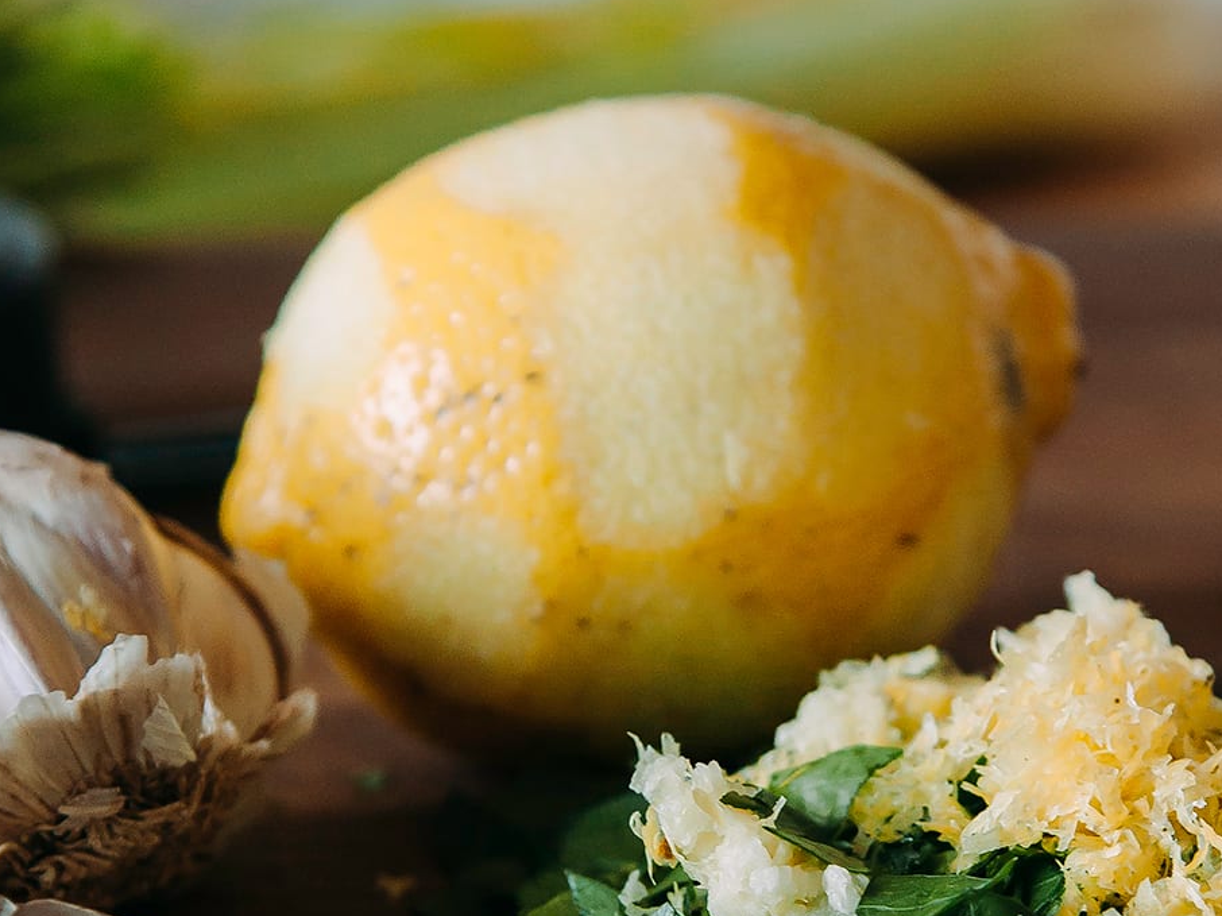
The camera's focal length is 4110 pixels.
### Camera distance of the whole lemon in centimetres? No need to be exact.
36

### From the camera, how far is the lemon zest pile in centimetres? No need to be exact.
32

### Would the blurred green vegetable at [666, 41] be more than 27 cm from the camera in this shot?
Yes

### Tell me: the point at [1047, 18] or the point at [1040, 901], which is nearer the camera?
point at [1040, 901]

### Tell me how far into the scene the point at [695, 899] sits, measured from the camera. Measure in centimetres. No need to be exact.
33

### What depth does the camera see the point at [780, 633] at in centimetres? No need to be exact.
37

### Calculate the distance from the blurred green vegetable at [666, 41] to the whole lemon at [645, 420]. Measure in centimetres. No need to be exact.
32

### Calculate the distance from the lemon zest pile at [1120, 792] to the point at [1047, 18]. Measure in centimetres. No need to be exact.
38

